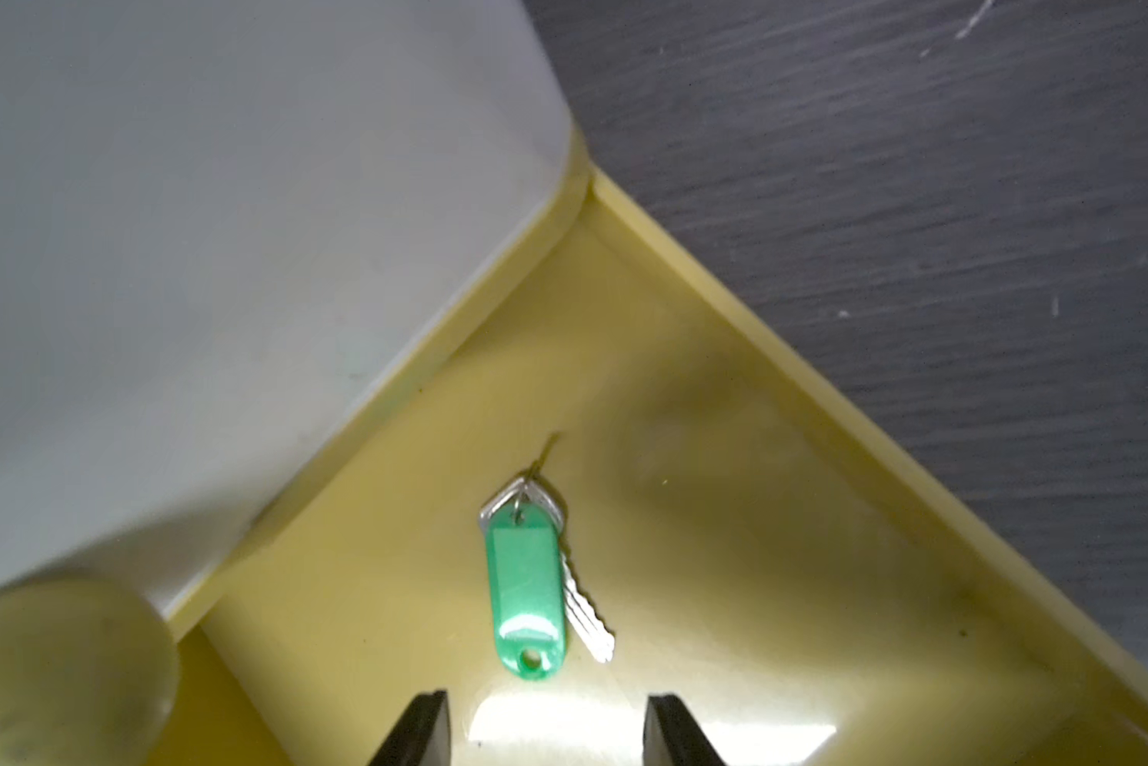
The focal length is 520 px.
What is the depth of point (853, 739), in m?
0.129
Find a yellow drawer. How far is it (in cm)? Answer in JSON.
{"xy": [938, 732], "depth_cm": 12.3}
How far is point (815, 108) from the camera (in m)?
0.132
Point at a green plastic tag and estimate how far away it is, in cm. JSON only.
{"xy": [522, 546], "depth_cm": 14.8}
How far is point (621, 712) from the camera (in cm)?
14.7
